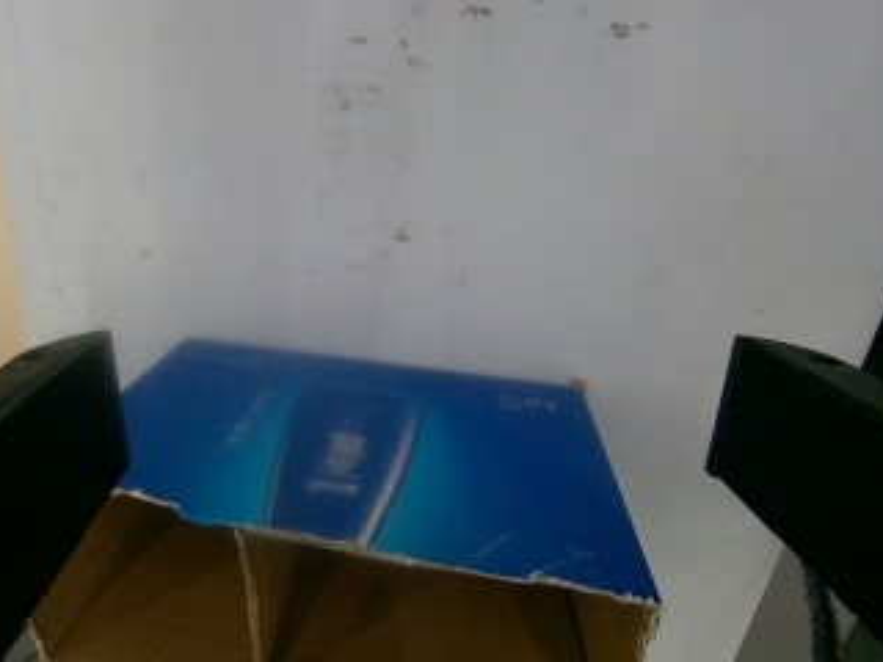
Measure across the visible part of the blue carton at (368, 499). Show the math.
True size: about 19.6 cm
Edge pixels: (144, 499), (619, 499)
Apparent size = 619 - 144 = 475 px
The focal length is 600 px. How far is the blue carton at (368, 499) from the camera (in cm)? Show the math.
Depth = focal length * true size / apparent size = 600 * 19.6 / 475 = 24.8 cm
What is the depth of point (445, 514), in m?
0.24
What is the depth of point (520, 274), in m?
0.33
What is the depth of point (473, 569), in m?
0.21
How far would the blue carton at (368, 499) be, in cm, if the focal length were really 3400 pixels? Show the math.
Depth = focal length * true size / apparent size = 3400 * 19.6 / 475 = 140.3 cm
